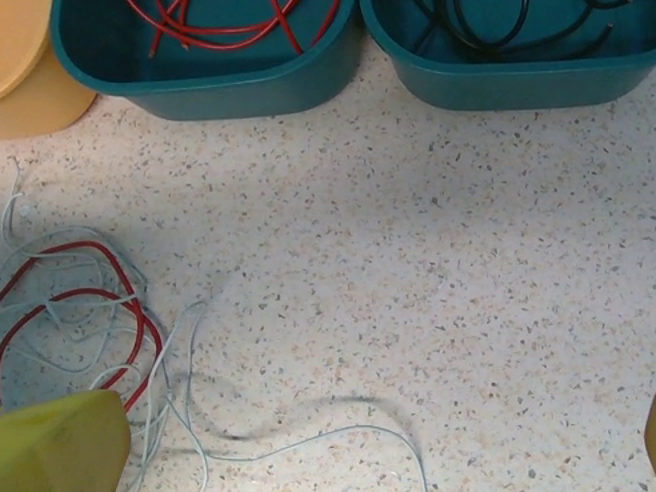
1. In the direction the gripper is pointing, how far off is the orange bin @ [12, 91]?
20.6 cm
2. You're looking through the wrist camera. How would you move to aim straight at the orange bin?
19.5 cm to the left / 1.5 cm up
